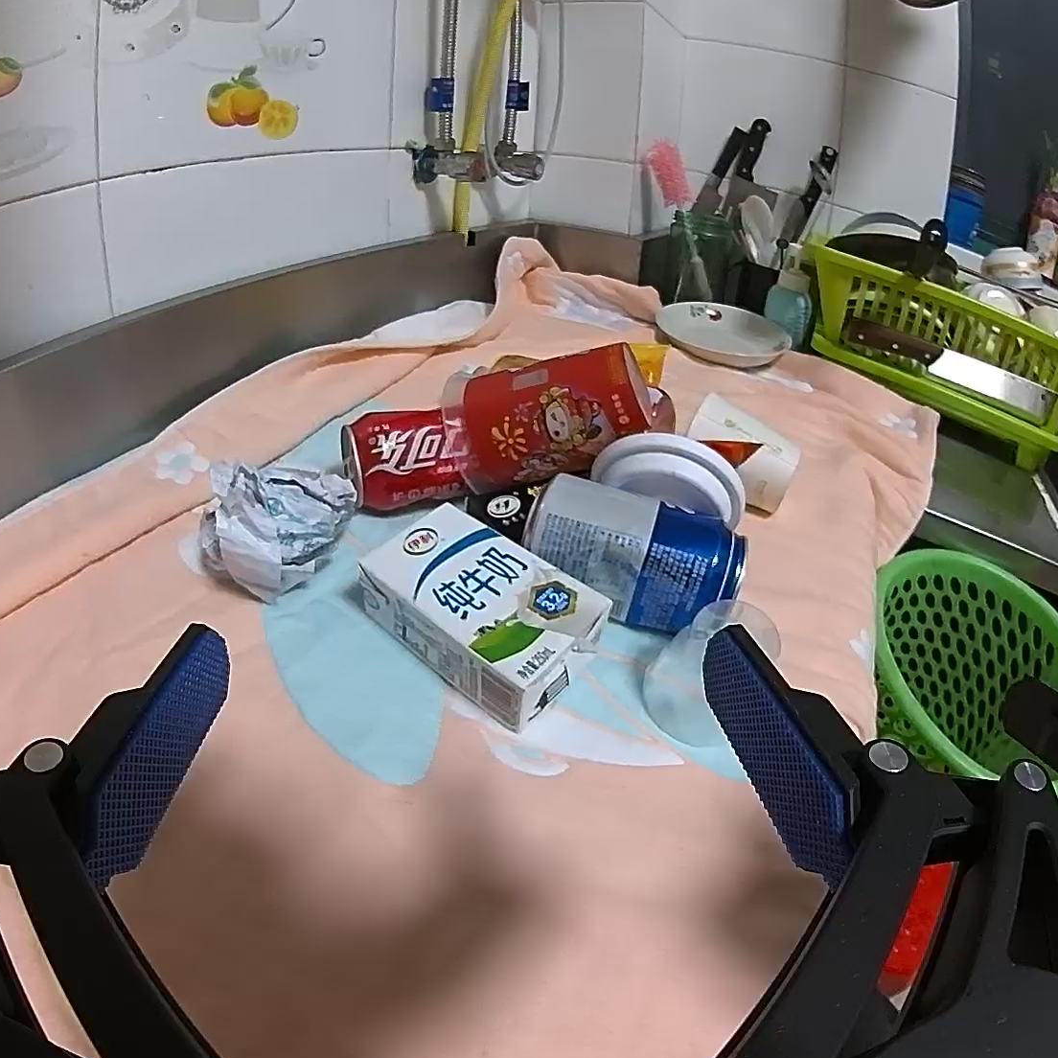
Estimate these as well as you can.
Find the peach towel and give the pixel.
11,640
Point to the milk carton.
485,611
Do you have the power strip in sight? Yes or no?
No.
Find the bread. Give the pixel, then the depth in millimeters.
No bread in view.
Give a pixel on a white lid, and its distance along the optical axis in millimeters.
672,472, 300 mm
